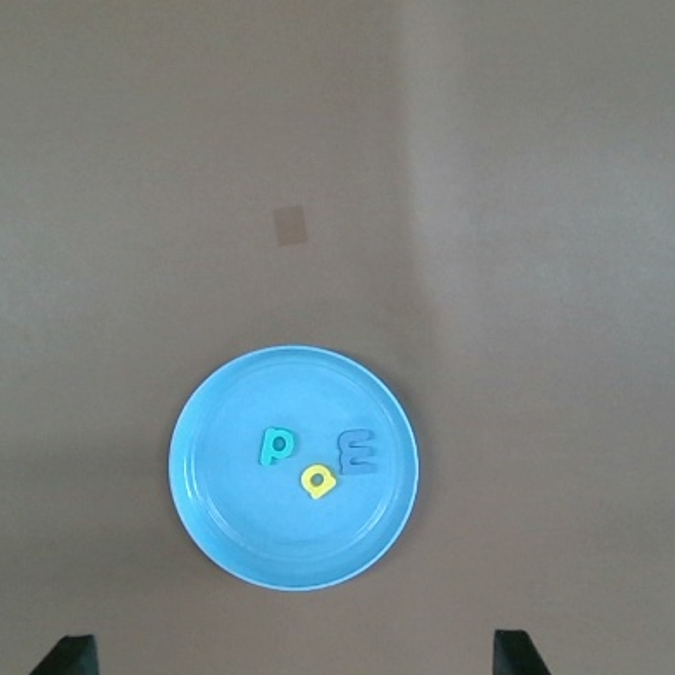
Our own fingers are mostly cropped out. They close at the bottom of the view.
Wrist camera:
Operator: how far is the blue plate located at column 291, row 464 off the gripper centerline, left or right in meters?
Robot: Just about 0.031 metres to the left.
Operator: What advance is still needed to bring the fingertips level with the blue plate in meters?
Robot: It's 0.382 metres.
